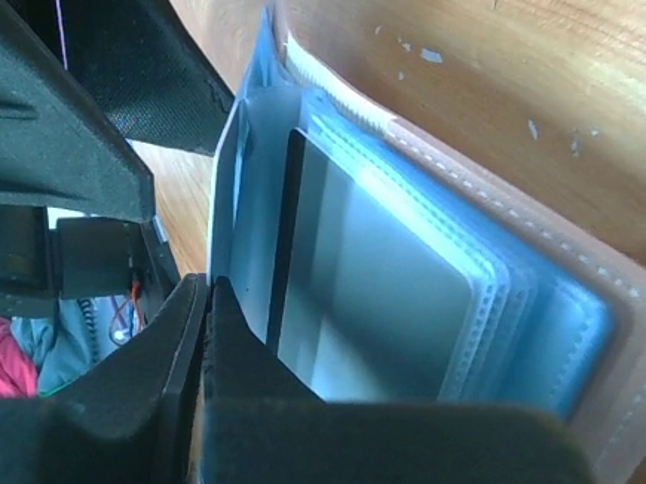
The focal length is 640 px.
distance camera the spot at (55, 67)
Its depth is about 14.1 centimeters.
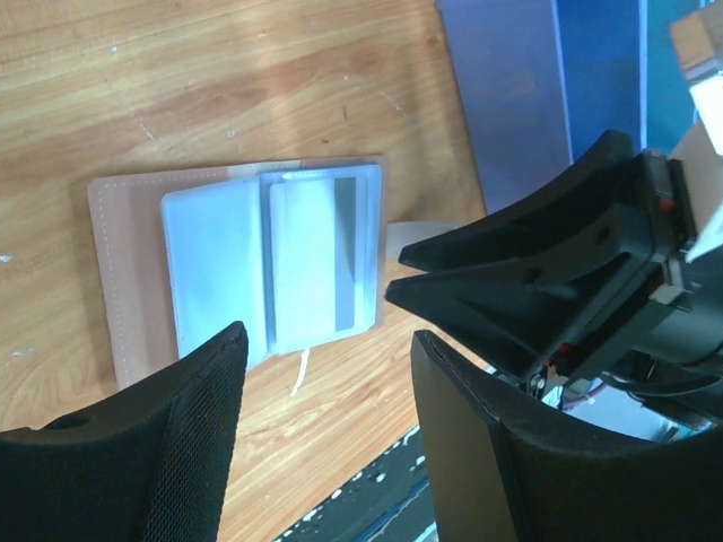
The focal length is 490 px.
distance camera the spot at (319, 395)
Its depth is about 30.2 centimeters.
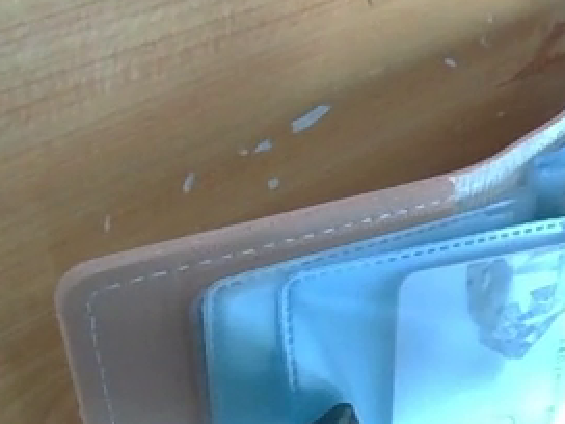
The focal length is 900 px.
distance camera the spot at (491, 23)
Its depth is about 19.0 centimeters.
